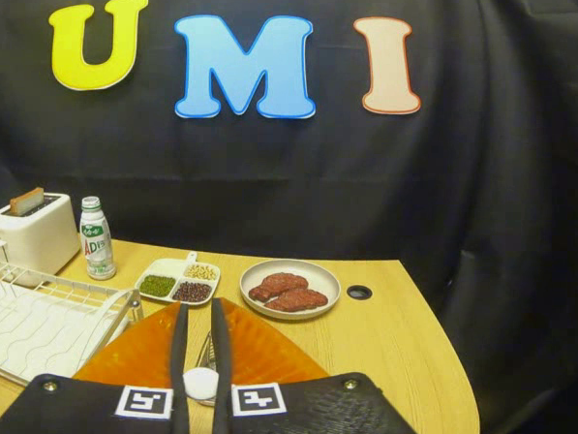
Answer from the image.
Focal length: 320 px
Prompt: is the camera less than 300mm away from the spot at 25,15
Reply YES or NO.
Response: NO

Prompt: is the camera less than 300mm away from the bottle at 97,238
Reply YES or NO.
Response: NO

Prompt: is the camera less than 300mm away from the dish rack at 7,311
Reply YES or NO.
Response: NO

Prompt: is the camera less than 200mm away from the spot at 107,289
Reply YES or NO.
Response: NO

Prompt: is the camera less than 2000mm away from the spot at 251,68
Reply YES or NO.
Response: YES

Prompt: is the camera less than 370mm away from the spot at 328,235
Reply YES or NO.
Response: NO

